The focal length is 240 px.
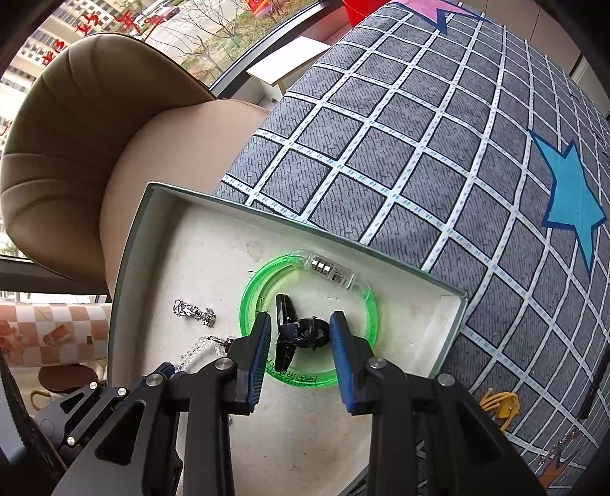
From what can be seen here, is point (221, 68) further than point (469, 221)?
Yes

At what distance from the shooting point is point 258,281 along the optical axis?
0.420ft

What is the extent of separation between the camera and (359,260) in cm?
11.5

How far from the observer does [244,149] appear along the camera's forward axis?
0.522ft

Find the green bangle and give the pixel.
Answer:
[251,305]

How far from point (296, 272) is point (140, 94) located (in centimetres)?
52.6

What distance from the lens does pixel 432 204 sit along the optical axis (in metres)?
0.12

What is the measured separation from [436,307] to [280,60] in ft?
2.96

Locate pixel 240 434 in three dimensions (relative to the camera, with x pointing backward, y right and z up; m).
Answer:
(-0.136, -0.044, -0.131)

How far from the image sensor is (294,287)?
136mm

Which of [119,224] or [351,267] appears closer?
[351,267]

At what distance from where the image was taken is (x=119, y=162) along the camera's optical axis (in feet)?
1.37

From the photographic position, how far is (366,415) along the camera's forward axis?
11.8 centimetres

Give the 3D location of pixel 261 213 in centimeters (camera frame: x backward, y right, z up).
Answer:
(-11.6, -1.9, 2.4)

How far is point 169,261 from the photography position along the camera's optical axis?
16.6cm

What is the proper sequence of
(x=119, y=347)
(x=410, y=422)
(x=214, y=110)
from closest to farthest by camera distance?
(x=410, y=422) < (x=119, y=347) < (x=214, y=110)

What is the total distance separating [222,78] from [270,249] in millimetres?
939

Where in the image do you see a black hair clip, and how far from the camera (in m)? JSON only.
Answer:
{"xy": [300, 334], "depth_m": 0.114}

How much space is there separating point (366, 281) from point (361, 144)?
89mm

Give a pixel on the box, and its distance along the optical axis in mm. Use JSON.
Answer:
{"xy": [129, 248], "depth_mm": 142}
